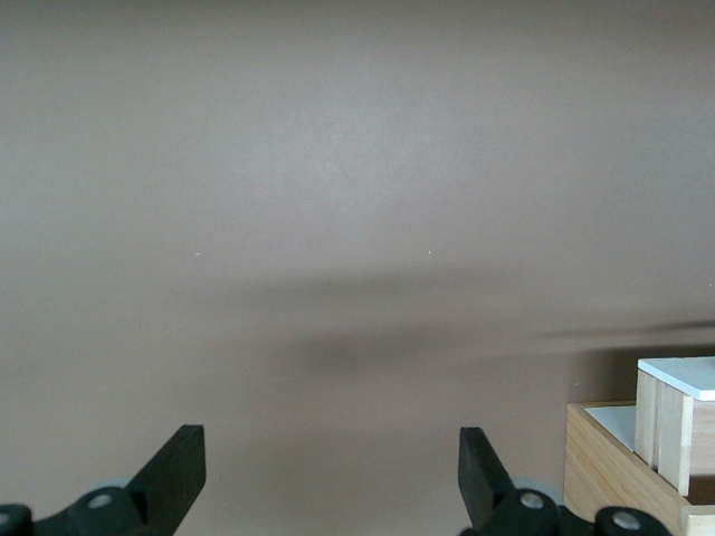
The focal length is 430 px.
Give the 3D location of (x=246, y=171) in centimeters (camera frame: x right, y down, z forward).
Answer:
(-13.3, -11.8, 50.1)

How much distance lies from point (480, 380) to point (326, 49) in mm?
435

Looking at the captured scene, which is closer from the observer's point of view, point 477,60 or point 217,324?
point 477,60

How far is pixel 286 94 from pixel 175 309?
0.29 meters

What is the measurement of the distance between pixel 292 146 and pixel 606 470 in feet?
1.66

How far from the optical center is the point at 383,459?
0.57 meters

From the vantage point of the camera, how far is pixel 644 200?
51.2 centimetres

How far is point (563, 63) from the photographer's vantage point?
484mm

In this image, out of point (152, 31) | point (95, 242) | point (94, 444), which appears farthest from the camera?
point (94, 444)

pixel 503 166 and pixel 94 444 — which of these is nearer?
pixel 503 166

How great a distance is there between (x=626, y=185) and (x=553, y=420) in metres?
0.31

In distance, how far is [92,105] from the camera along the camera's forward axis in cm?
48.6

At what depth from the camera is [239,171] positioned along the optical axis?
1.644 ft

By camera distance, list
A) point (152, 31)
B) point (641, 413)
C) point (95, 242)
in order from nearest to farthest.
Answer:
1. point (641, 413)
2. point (152, 31)
3. point (95, 242)

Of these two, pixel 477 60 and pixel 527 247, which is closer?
pixel 477 60

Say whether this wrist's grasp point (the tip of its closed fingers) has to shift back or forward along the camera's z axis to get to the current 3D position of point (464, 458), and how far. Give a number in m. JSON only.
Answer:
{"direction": "back", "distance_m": 0.022}

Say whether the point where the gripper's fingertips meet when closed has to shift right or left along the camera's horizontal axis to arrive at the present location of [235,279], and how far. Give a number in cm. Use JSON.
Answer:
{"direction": "left", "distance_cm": 14.2}

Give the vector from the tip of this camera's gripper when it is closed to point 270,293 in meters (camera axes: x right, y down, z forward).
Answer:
(-0.099, -0.038, 0.363)

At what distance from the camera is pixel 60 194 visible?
1.652 feet

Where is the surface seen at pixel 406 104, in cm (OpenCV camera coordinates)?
(5.1, -19.1, 49.0)

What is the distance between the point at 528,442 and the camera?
56.5cm

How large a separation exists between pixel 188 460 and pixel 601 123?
542mm

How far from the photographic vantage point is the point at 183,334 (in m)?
0.54

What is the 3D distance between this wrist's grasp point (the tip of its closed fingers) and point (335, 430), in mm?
420

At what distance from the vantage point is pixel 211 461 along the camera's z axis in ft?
1.85

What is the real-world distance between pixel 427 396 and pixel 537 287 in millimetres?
194

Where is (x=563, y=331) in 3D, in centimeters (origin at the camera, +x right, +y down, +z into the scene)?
(25.4, 7.3, 53.9)
